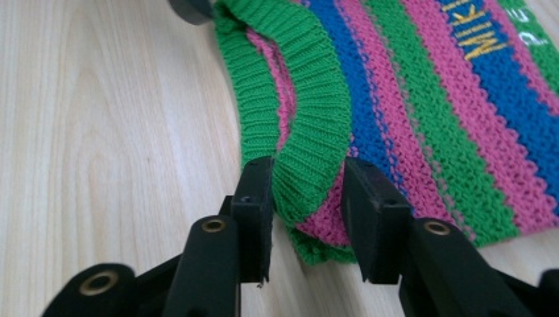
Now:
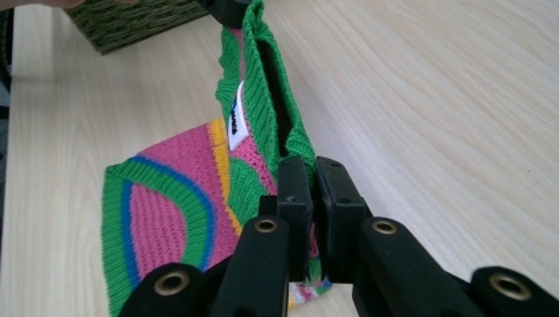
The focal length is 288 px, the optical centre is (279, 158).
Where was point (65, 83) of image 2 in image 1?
out of view
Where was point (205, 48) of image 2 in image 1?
out of view
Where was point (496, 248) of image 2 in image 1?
out of view
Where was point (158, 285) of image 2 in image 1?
on the gripper
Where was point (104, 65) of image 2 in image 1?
out of view
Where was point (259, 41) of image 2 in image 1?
moved
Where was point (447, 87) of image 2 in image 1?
out of view
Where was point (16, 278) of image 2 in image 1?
out of view
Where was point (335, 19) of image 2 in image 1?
out of view
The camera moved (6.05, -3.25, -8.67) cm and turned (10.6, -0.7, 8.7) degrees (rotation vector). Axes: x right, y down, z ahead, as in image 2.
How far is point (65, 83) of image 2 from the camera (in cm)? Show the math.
In image 1: out of view, so can't triangulate
Depth: about 31.5 cm
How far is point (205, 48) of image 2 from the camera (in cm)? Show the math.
In image 1: out of view, so can't triangulate
Depth: about 31.4 cm
